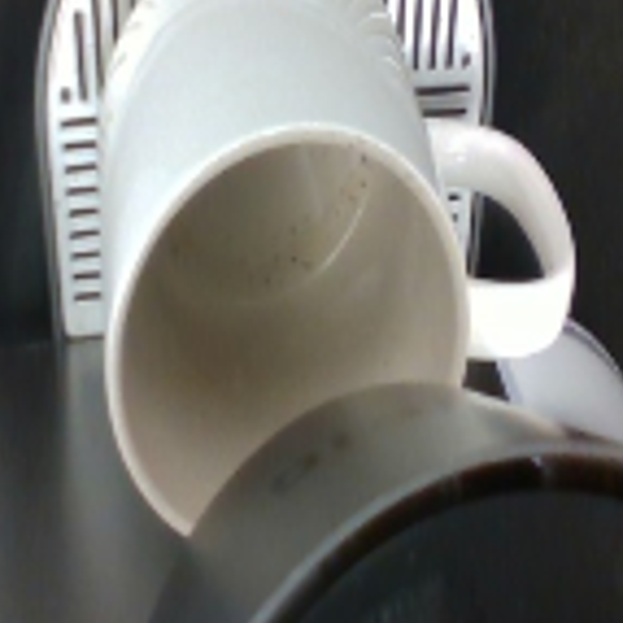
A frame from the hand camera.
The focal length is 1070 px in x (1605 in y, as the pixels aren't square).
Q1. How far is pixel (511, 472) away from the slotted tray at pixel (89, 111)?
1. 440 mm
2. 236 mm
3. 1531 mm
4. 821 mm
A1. 2. 236 mm

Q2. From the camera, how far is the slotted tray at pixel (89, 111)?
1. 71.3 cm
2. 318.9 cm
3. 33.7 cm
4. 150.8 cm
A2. 3. 33.7 cm

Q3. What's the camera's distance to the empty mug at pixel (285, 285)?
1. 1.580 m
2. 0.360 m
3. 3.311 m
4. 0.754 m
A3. 2. 0.360 m

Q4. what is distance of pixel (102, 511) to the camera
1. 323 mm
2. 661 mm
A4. 1. 323 mm

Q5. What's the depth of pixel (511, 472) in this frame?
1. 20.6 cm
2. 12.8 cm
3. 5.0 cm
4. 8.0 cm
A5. 2. 12.8 cm

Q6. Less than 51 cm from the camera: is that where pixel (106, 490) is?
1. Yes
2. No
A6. 1. Yes

